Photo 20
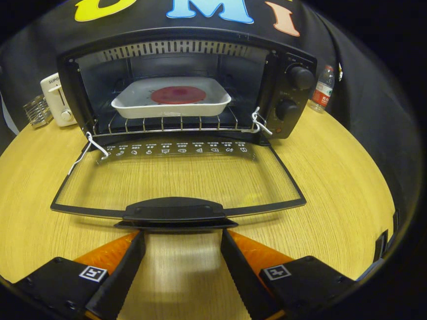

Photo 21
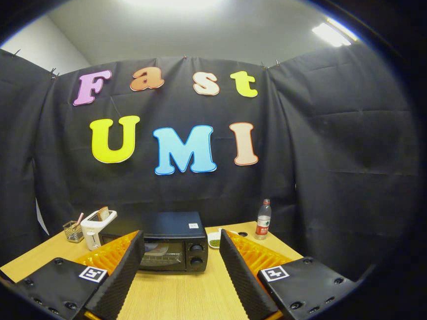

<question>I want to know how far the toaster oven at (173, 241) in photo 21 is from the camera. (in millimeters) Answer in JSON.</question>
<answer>{"result_mm": 387}</answer>
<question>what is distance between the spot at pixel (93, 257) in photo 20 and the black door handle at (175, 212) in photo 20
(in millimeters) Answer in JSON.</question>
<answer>{"result_mm": 76}</answer>
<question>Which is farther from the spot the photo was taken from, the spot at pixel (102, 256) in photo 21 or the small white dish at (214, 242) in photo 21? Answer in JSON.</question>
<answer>{"result": "small white dish at (214, 242) in photo 21"}</answer>
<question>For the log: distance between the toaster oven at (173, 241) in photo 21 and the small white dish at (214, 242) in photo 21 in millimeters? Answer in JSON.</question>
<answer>{"result_mm": 305}</answer>
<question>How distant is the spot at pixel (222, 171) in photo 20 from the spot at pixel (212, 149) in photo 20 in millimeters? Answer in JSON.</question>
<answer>{"result_mm": 41}</answer>
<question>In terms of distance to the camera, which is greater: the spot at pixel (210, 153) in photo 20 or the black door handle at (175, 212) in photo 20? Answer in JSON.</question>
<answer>{"result": "spot at pixel (210, 153) in photo 20"}</answer>
